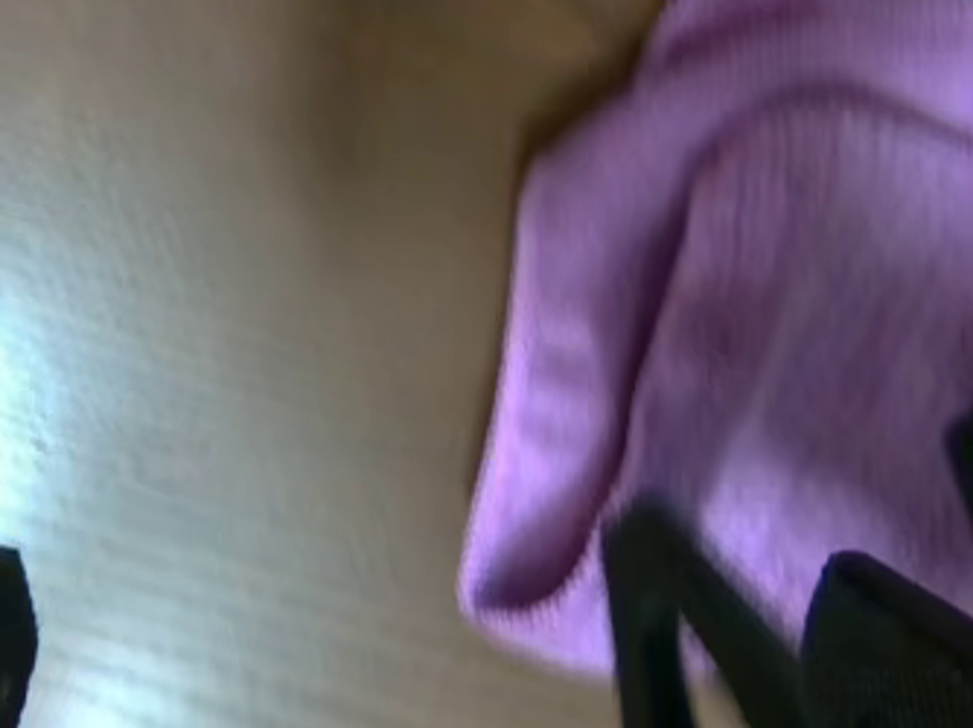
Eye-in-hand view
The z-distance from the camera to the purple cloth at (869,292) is 209 millimetres.
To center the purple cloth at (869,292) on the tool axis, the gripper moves 102 millimetres right and 25 millimetres down.
